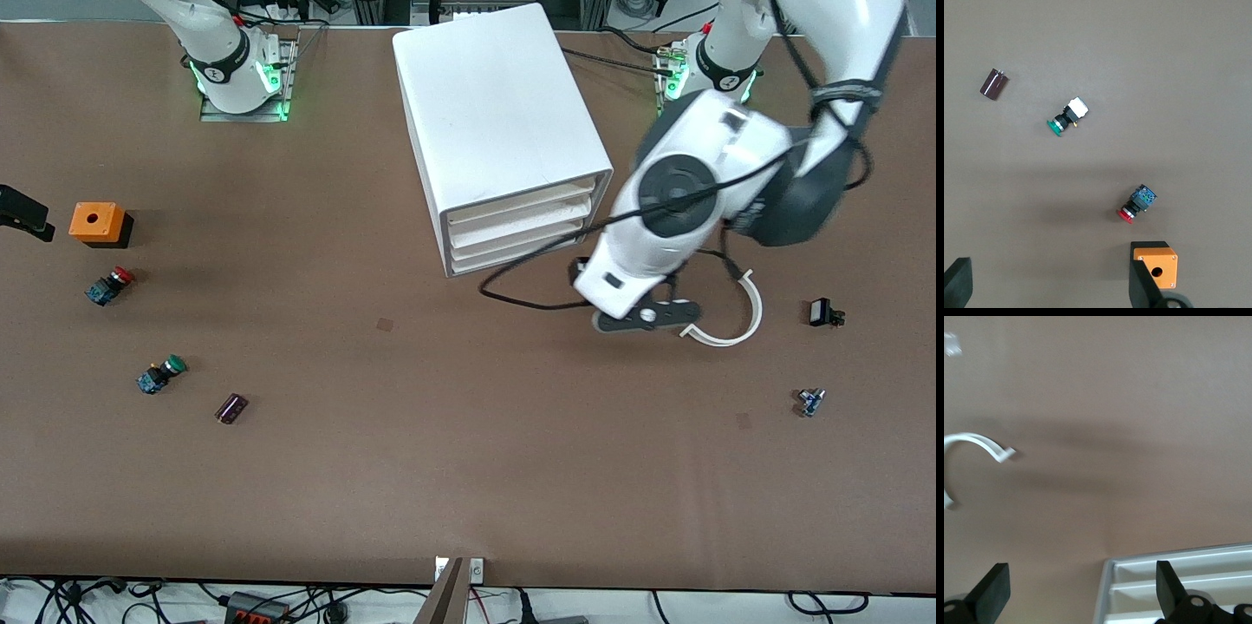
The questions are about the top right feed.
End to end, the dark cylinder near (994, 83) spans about 2.1 in.
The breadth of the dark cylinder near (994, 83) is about 1.3 in.
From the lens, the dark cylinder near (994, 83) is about 19.5 in away.
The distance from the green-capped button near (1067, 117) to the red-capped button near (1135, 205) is 8.7 in.
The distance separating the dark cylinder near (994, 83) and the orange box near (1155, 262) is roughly 18.0 in.
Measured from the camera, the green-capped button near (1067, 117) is 20.0 in away.
